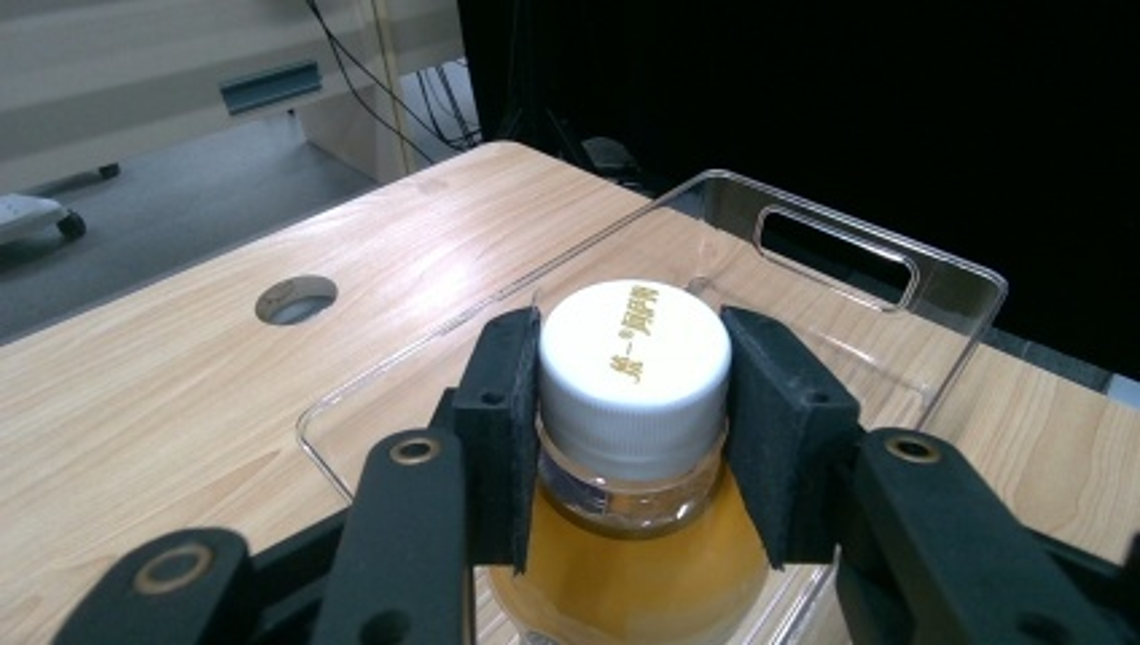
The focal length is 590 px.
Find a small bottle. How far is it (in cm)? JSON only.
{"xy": [646, 563], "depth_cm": 8.8}
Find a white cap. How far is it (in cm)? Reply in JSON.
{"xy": [635, 350], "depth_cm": 9.0}
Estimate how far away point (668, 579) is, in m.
0.087
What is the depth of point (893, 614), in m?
0.061
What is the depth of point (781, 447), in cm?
7.7
